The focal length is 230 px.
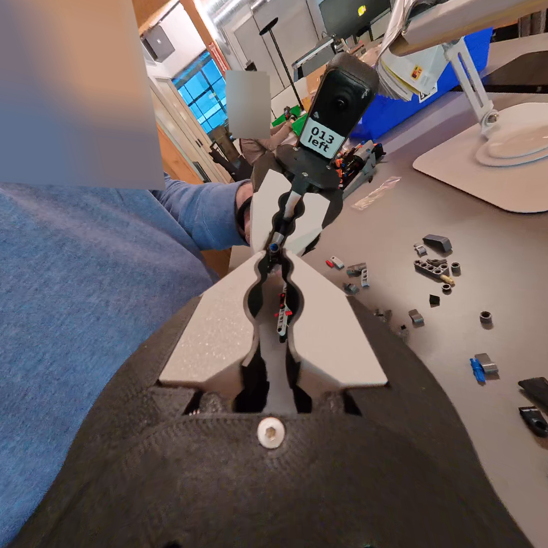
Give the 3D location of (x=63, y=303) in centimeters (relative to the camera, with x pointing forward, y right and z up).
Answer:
(17.8, -16.3, -2.3)

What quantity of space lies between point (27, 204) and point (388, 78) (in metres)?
0.520

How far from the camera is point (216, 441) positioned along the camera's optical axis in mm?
48

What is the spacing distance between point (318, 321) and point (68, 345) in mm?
196

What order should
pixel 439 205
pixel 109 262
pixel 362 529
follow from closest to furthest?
pixel 362 529 < pixel 109 262 < pixel 439 205

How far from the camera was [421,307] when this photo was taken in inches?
8.87

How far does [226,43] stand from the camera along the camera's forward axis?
4920 mm

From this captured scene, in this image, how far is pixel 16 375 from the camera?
148mm

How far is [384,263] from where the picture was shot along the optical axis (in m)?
0.286

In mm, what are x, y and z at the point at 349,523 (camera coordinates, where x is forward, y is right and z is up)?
(38, 13, -42)

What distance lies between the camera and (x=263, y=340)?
0.304m

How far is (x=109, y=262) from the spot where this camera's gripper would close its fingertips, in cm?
16.9

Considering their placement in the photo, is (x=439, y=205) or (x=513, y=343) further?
(x=439, y=205)

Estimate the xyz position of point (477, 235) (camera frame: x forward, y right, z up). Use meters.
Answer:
(0.245, 0.217, 0.042)

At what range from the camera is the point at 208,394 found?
60 mm

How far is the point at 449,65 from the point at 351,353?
68.0 centimetres

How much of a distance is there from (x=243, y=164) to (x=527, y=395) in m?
1.496

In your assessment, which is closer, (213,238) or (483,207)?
(483,207)

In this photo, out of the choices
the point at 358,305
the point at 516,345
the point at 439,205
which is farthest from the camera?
the point at 439,205

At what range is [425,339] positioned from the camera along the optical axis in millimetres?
205

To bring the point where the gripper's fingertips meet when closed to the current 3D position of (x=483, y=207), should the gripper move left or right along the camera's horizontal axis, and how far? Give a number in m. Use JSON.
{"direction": "right", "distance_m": 0.240}

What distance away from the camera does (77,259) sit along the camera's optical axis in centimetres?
19.7

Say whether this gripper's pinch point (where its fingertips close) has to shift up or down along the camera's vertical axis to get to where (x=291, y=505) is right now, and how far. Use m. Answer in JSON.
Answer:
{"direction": "down", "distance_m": 0.055}

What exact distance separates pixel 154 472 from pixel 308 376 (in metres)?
0.043

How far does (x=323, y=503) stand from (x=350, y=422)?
16 millimetres

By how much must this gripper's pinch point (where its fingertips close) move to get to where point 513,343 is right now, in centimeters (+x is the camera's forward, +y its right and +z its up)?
(1.9, 17.8, -6.7)

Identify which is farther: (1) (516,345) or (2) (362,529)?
(1) (516,345)
